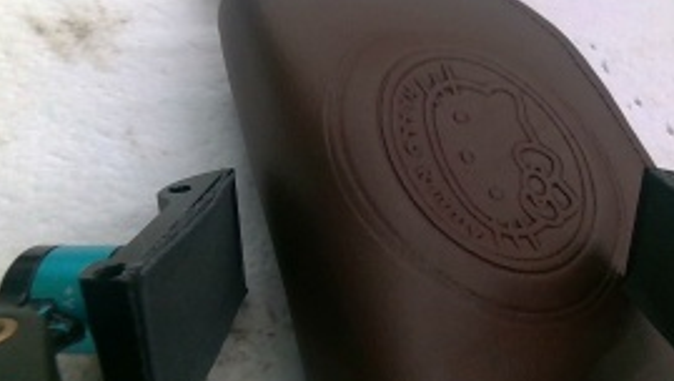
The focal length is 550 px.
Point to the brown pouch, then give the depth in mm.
(459,224), 97 millimetres
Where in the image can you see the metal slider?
metal slider not visible
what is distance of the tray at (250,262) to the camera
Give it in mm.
tray not found
